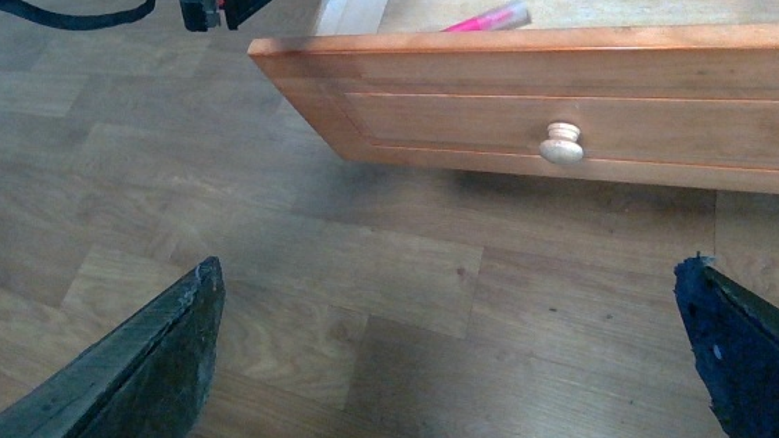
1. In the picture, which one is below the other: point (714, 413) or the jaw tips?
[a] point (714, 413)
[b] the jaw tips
a
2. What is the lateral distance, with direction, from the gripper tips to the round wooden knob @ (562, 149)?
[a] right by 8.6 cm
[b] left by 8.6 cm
a
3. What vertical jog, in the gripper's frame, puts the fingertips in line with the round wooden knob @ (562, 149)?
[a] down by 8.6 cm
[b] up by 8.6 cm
a
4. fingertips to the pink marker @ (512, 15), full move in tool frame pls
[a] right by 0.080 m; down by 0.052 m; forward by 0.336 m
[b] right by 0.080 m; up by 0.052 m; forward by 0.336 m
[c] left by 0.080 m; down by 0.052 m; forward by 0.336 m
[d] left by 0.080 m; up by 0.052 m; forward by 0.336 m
a
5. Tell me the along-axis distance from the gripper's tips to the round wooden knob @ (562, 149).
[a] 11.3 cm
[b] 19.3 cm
b
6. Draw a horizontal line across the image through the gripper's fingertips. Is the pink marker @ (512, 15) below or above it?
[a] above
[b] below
a
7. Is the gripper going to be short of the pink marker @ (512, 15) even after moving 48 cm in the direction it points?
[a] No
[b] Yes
a
